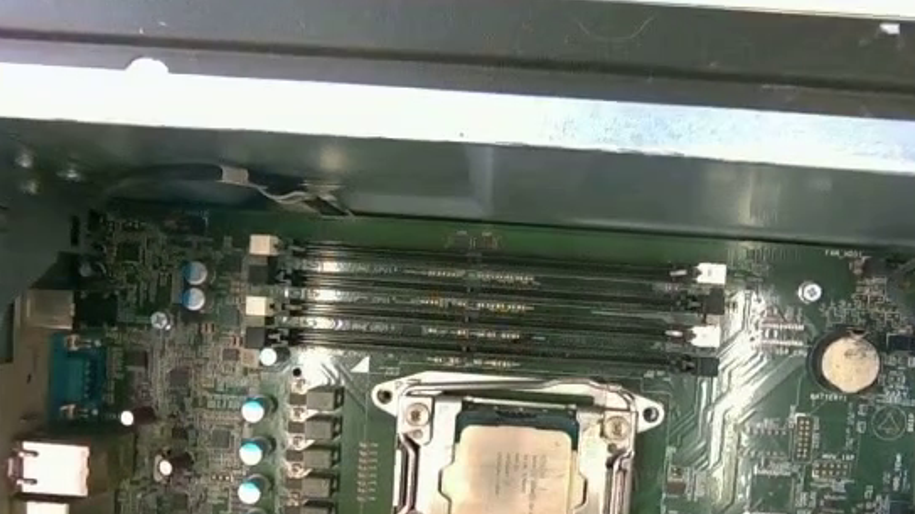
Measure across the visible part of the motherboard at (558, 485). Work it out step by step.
True size ≈ 28.3 cm
Edge pixels: (132, 468), (910, 500)
Size in the image = √((910 - 132)² + (500 - 468)²) = 779 px
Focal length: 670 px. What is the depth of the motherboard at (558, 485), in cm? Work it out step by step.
Depth = focal length · true size / size in the image = 670 · 28.3 / 779 = 24.3 cm
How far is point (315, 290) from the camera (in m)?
0.236
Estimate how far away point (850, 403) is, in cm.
23.7
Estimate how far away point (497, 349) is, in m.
0.237
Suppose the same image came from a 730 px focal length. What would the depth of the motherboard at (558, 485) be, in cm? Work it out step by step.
Depth = focal length · true size / size in the image = 730 · 28.3 / 779 = 26.5 cm
